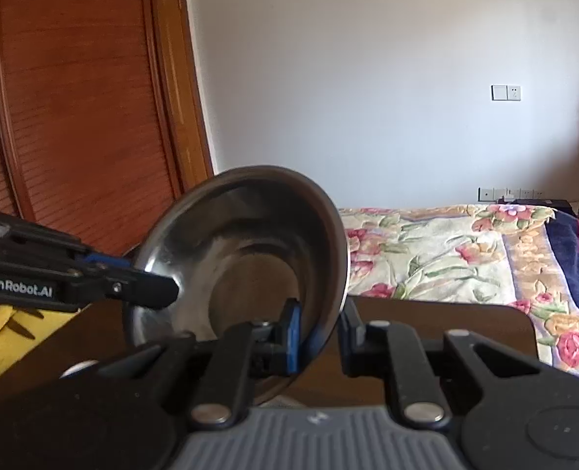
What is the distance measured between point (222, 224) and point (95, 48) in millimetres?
1203

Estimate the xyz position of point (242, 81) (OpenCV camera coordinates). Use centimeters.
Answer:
(-31.1, -97.2, 216.8)

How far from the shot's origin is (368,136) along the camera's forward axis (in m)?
1.989

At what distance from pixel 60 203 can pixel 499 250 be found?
4.397 feet

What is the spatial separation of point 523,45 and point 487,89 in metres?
0.331

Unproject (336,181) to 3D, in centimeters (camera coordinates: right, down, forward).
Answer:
(28.2, -32.5, 218.4)

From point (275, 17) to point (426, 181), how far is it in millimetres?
1329

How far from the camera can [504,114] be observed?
1604 millimetres

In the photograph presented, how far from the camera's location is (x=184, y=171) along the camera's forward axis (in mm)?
1469

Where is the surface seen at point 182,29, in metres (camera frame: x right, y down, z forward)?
(-0.725, -1.328, 2.033)

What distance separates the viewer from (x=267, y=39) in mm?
1986

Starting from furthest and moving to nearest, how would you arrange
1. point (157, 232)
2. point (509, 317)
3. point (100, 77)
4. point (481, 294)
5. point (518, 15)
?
point (518, 15) → point (100, 77) → point (481, 294) → point (509, 317) → point (157, 232)

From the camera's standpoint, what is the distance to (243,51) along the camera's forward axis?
2.077m

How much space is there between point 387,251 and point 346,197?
113.5 cm

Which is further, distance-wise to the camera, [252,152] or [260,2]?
[252,152]

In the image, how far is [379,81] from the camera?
5.988ft

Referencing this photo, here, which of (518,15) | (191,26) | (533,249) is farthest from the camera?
(191,26)

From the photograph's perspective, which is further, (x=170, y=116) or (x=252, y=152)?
(x=252, y=152)

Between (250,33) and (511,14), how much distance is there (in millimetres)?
1531

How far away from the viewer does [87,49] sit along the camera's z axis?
3.165 feet

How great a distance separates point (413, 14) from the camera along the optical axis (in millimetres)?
1593

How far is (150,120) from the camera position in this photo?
4.209ft

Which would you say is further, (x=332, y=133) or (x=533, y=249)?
(x=332, y=133)
